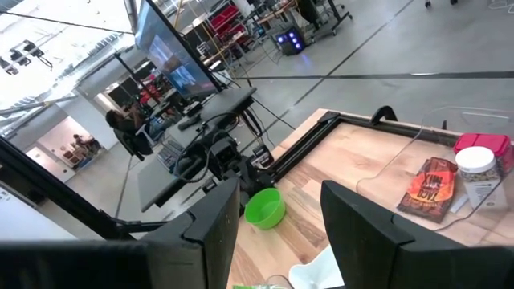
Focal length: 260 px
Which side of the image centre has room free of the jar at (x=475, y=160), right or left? left
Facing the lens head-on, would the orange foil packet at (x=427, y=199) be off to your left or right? left
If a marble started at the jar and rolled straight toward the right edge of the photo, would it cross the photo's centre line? no
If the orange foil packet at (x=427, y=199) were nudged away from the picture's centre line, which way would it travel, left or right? right
